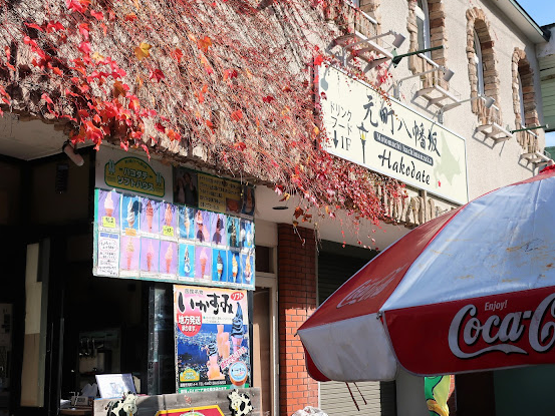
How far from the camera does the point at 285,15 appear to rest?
7963mm

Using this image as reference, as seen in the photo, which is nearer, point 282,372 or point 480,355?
point 480,355

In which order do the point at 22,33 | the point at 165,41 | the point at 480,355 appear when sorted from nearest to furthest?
the point at 480,355, the point at 22,33, the point at 165,41

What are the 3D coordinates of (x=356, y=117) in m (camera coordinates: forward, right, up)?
(8.57, 0.95, 1.08)

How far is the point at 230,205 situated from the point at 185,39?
1684mm

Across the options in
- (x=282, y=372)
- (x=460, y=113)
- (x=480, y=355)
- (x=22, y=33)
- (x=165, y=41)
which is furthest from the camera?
(x=460, y=113)

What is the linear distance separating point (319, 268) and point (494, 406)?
3182mm

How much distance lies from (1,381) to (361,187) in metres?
4.32

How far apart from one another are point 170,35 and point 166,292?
230 cm

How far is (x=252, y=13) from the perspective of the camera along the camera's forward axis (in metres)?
7.41

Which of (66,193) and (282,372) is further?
(282,372)

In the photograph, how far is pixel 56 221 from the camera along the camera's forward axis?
6.45 metres

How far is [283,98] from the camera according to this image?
24.4 ft

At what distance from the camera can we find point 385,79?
9.61 m

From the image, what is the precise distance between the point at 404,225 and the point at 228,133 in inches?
140

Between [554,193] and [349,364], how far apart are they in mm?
1396

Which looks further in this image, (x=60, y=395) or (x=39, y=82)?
(x=60, y=395)

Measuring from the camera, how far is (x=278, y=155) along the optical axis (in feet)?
23.2

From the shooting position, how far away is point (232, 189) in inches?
282

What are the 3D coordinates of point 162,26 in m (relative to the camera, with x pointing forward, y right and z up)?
(6.20, -1.00, 1.58)

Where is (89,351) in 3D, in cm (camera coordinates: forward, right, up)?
(696, -183, -140)

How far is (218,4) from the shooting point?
6.97 m

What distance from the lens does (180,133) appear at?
239 inches
